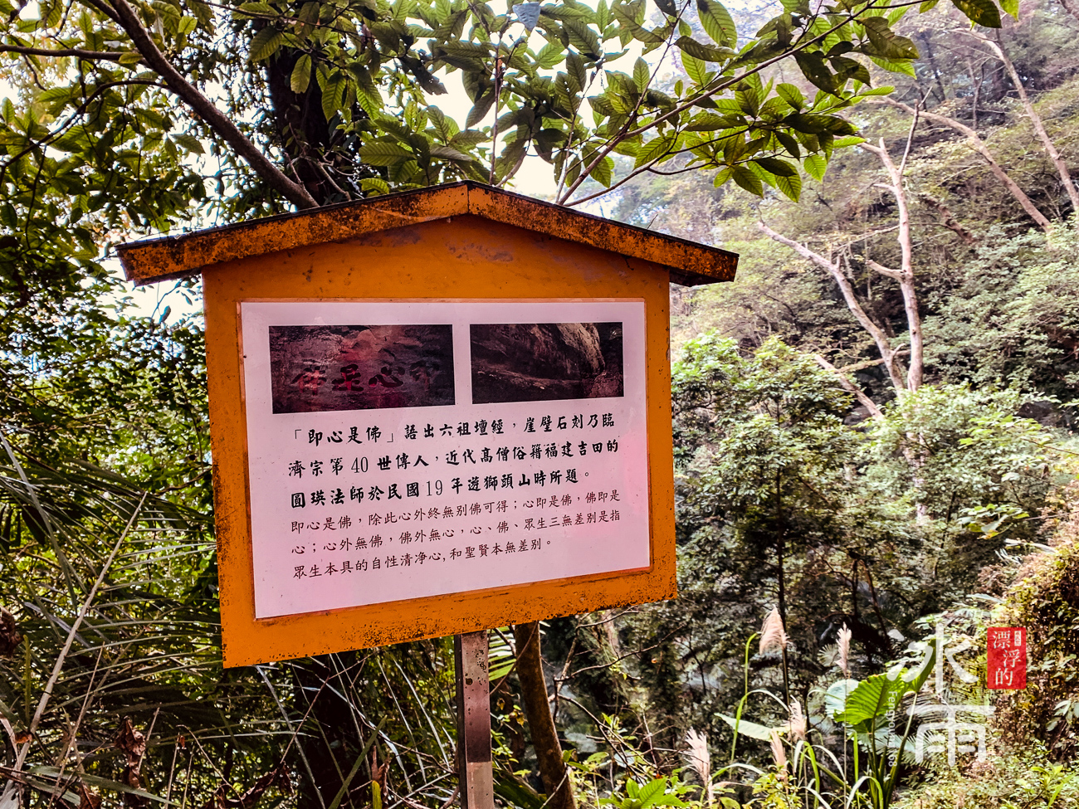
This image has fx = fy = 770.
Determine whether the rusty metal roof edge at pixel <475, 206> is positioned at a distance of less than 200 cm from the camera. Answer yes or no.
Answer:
yes
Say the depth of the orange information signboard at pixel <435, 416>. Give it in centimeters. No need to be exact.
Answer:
116 cm
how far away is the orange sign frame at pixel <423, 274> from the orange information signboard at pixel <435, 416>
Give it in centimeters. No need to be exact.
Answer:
22 cm
